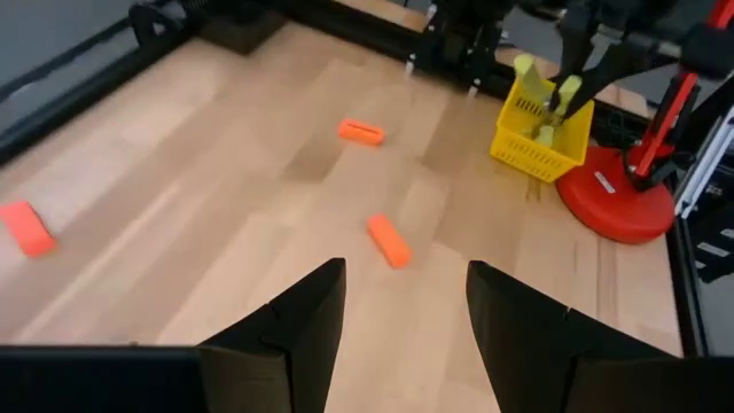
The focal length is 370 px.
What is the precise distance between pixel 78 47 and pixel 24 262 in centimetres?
193.4

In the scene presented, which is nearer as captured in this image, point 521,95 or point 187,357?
point 187,357

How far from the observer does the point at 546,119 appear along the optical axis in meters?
0.497

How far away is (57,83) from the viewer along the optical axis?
1.582 metres

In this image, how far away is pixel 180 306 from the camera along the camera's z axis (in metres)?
0.325

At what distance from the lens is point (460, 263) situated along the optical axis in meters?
0.402

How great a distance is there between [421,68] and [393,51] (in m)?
0.059

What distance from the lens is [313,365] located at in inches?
2.82

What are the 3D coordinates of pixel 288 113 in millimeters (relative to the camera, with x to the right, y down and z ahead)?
(-109, -129, 492)

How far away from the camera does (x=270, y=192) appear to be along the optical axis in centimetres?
41.2

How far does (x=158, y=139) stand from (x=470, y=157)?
0.389 m

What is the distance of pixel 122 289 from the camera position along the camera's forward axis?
324mm

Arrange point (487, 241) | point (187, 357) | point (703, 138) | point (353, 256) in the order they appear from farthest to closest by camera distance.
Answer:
point (703, 138) > point (487, 241) > point (353, 256) > point (187, 357)

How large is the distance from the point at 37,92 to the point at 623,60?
2.046 m

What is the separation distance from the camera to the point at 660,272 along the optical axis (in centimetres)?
44.3

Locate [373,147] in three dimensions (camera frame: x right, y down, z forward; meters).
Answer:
(0.004, -0.082, 0.482)

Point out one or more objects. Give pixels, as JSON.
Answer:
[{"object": "yellow mesh basket", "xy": [537, 130]}]

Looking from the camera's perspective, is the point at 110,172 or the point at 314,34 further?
the point at 314,34
